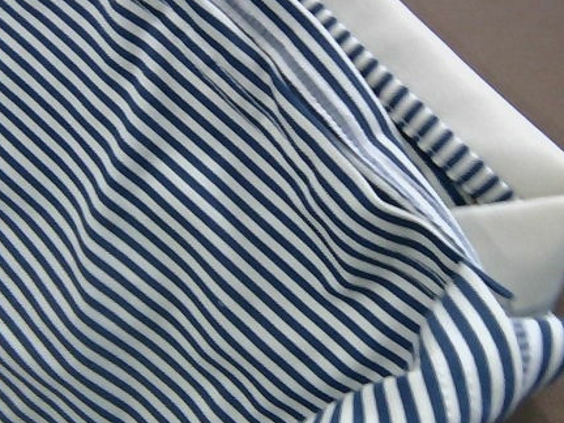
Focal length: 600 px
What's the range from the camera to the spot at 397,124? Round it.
The camera is 21cm from the spot at 397,124.
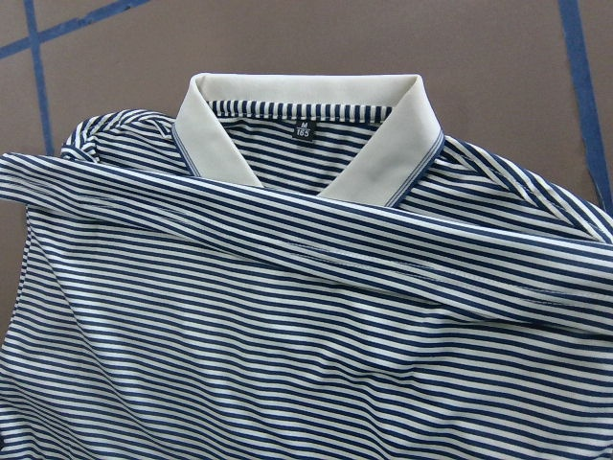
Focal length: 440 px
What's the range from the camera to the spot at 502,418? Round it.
The camera is 27cm from the spot at 502,418.
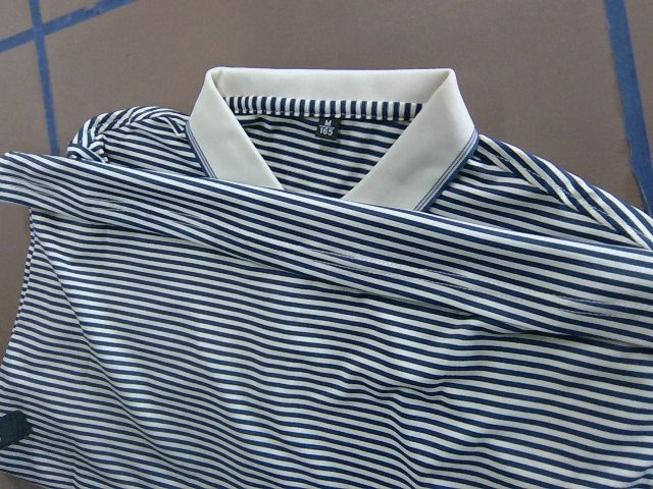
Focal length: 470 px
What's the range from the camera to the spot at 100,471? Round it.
The camera is 36cm from the spot at 100,471.
